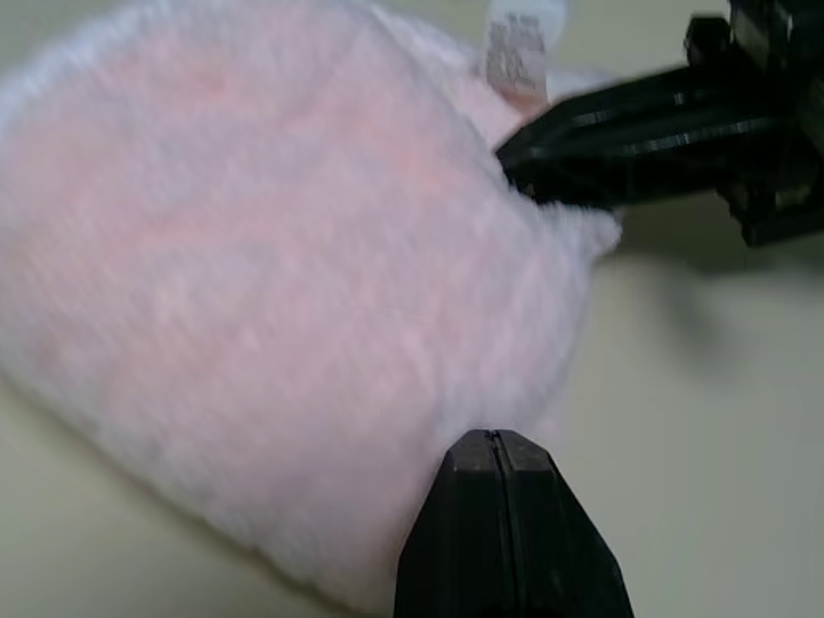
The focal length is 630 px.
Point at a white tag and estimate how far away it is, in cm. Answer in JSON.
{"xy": [524, 27], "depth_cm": 17.8}
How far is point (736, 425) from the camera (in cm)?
16.8
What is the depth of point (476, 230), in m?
0.184
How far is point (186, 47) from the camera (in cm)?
17.0
